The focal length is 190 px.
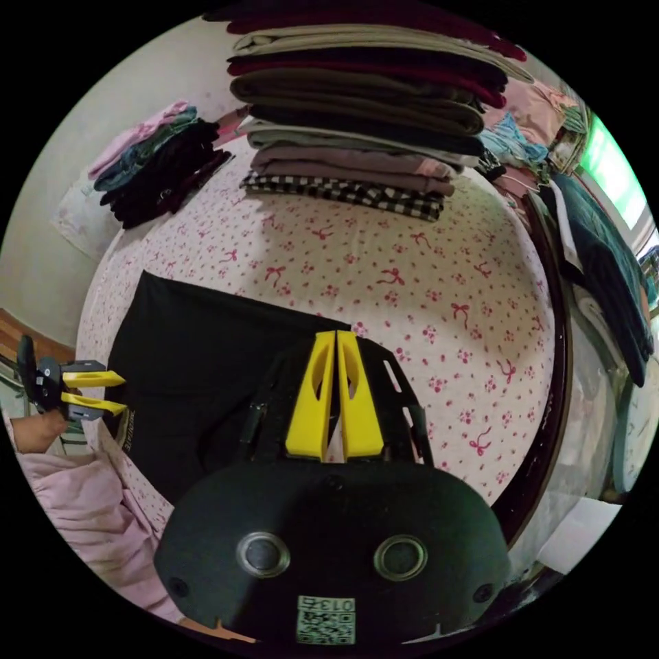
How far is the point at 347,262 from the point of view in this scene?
10.05 inches

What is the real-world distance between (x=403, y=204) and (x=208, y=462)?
0.48m

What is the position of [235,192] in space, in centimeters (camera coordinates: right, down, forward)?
(-22.5, -34.3, 36.1)

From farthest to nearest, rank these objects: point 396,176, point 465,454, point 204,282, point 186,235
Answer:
1. point 186,235
2. point 204,282
3. point 396,176
4. point 465,454

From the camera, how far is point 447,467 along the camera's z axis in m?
0.16

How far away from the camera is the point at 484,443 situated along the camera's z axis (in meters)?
0.16

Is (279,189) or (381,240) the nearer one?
(381,240)

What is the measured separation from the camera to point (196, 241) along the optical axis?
1.046ft

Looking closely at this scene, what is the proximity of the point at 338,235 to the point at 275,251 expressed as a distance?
101 mm

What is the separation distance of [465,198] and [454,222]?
0.12m

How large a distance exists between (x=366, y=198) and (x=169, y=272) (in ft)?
1.34

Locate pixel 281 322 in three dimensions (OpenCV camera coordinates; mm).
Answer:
(-57, -15, 236)

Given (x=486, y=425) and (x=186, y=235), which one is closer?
(x=486, y=425)

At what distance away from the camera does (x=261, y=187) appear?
1.036ft

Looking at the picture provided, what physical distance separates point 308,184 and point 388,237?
0.19m

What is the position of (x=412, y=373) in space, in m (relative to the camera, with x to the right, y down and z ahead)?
(0.096, 0.044, 0.201)

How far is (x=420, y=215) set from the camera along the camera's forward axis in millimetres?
265

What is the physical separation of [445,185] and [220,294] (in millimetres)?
398

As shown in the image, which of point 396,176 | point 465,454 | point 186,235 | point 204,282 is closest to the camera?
point 465,454

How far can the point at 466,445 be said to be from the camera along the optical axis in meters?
0.17

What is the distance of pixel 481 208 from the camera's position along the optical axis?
0.28 meters

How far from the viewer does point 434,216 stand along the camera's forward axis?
0.26 meters

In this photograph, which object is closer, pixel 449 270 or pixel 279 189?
pixel 449 270
